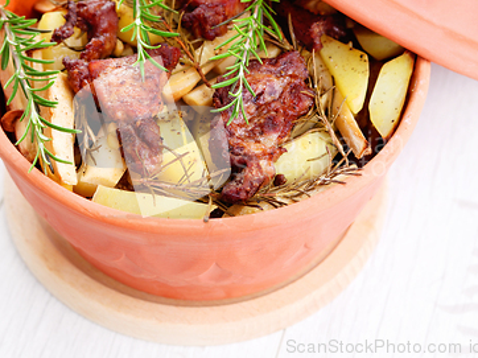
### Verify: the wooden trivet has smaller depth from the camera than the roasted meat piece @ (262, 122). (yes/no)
No

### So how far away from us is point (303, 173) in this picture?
About 45.1 cm.

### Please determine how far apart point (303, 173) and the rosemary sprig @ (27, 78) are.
About 14.3 cm.

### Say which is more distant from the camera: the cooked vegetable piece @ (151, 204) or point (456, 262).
It would be point (456, 262).

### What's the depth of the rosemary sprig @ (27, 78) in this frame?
Roughly 43.1 cm.

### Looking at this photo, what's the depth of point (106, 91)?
About 43.3 cm.

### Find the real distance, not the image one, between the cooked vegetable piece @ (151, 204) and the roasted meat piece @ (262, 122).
Around 6.7 cm, point to point.

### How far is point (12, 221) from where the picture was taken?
Its depth is about 55.3 cm.

